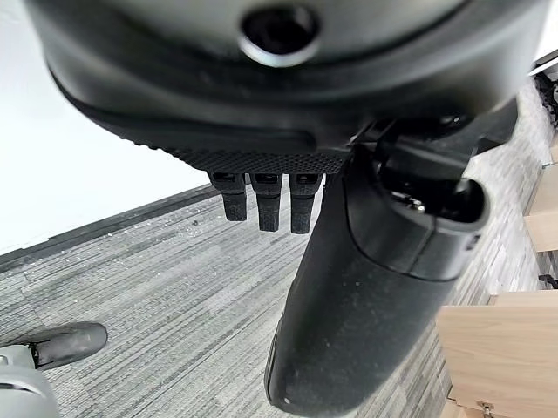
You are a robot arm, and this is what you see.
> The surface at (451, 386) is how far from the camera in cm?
I'd estimate 114.3 centimetres.
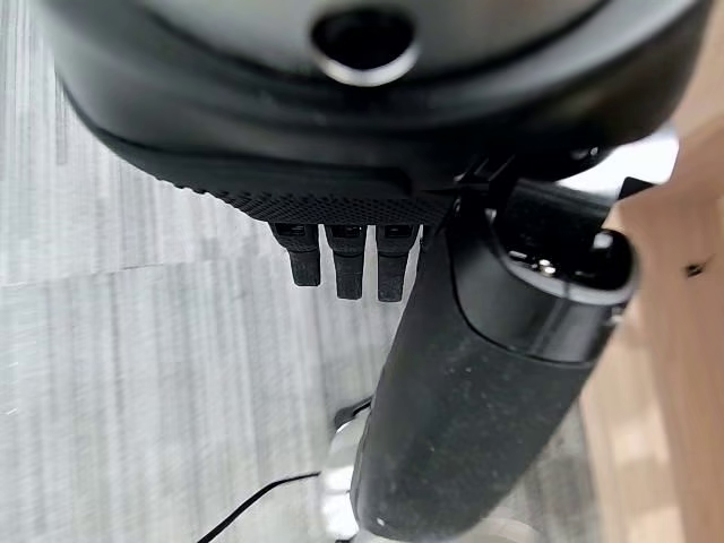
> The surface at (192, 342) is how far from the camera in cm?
I'd estimate 62.3 centimetres.
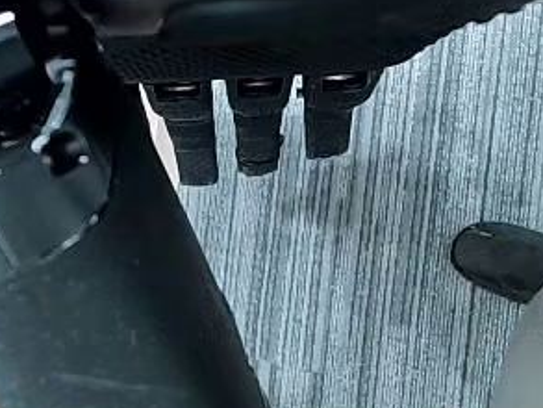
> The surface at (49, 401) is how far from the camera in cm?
I'd estimate 7.6 centimetres.
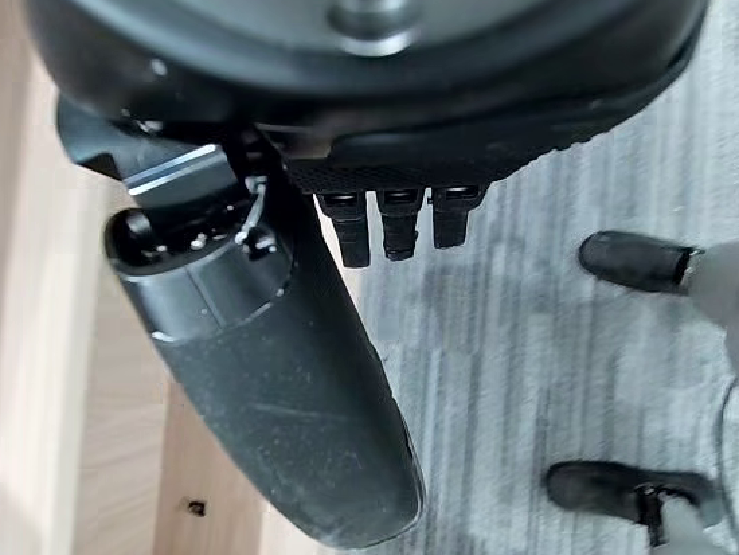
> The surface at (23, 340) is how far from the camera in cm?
I'd estimate 29.7 centimetres.
